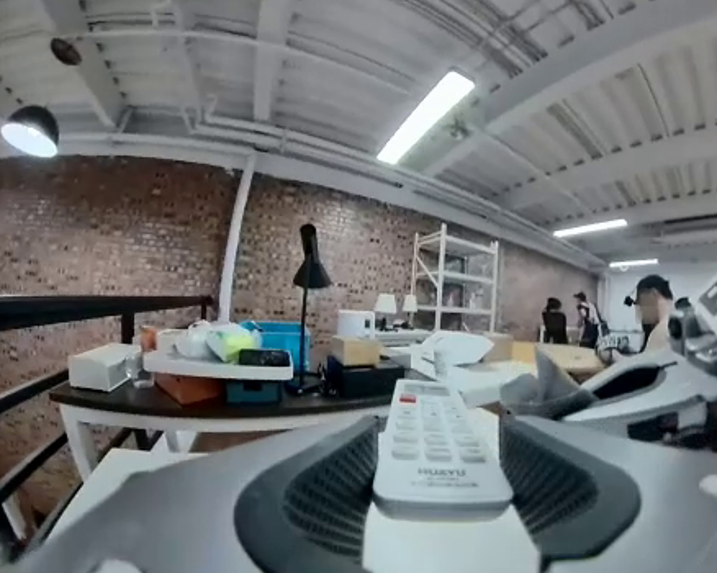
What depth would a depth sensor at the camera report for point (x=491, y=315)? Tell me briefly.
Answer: Seen from the camera, point (x=491, y=315) lies at a depth of 2.73 meters.
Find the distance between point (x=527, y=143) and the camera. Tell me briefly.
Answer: Point (x=527, y=143) appears at a camera distance of 2.02 meters.
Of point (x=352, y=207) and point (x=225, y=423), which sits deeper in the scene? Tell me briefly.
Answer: Between point (x=225, y=423) and point (x=352, y=207), the one that lies farther from the camera is point (x=352, y=207).
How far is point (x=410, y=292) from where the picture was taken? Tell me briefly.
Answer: The range from the camera to point (x=410, y=292) is 2.99 meters.
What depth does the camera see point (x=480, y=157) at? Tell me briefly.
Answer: Point (x=480, y=157) sits 2.51 meters from the camera.
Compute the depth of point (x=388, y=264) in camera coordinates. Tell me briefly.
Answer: The range from the camera to point (x=388, y=264) is 2.98 meters.
